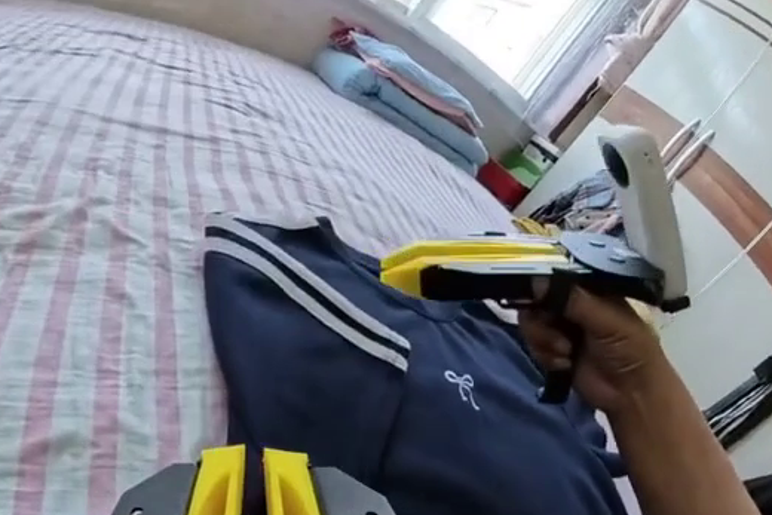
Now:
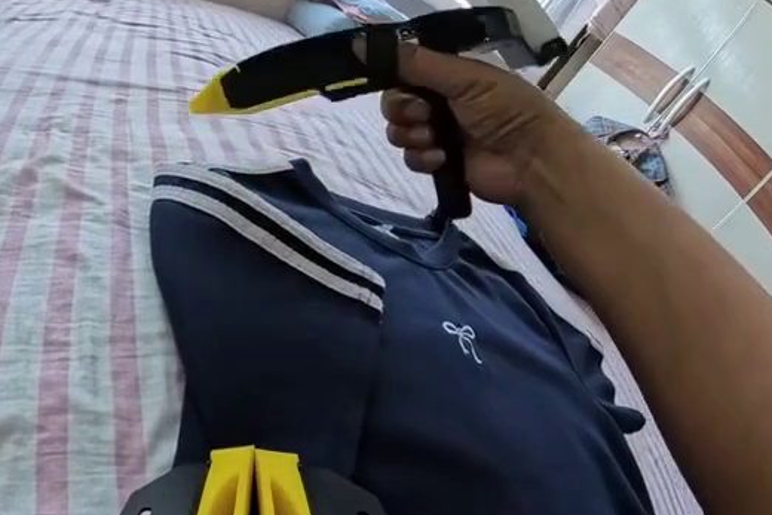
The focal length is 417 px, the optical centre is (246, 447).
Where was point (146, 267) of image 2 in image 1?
[186, 310]
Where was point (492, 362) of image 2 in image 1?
[490, 409]
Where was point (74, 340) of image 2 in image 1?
[124, 370]
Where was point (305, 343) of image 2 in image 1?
[323, 386]
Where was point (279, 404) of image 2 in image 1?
[300, 437]
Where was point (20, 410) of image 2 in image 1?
[76, 427]
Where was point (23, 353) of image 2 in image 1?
[78, 378]
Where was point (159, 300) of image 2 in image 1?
[201, 341]
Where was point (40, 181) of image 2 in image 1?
[90, 221]
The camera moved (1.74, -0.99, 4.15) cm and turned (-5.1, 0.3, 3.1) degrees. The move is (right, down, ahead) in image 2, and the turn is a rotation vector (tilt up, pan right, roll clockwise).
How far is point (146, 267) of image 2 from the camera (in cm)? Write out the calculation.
Same point in image 1: (186, 310)
Lens distortion: too large to triangulate
Estimated depth ≈ 32.8 cm
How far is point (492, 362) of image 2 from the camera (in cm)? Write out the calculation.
Same point in image 1: (490, 409)
Lens distortion: too large to triangulate
Estimated depth ≈ 43.6 cm
